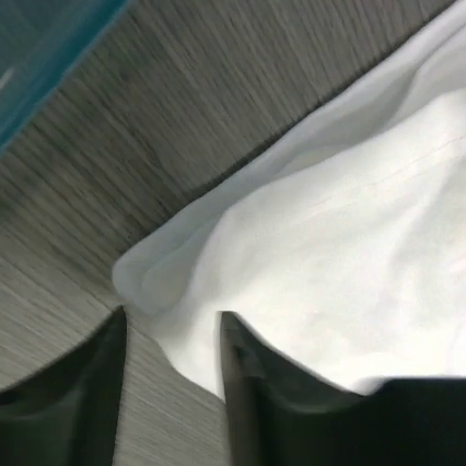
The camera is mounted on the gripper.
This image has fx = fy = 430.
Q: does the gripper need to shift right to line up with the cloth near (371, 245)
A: Yes.
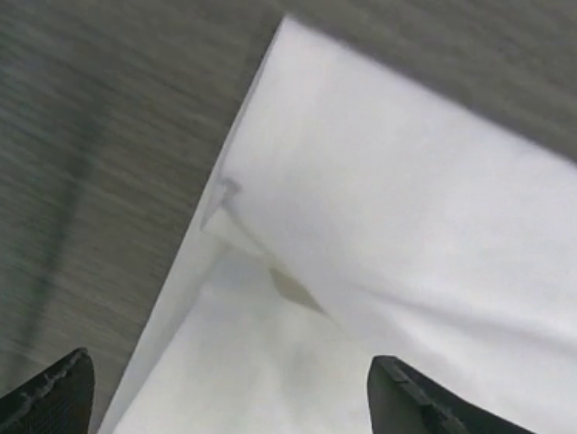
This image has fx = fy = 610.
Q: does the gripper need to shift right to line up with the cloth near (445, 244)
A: Yes.
